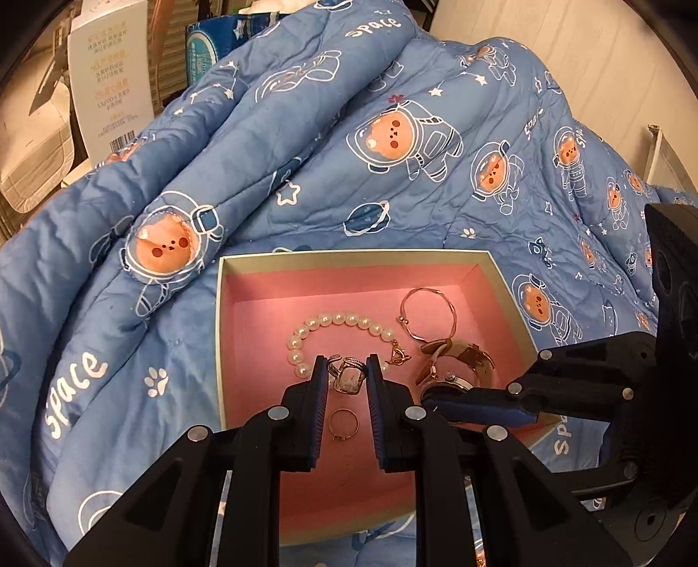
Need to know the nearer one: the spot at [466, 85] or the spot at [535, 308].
the spot at [466, 85]
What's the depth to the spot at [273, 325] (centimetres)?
17.6 cm
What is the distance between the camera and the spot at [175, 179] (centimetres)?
14.3 cm
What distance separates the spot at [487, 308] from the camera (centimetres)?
20.2 cm
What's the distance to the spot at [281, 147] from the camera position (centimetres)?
17.1 cm
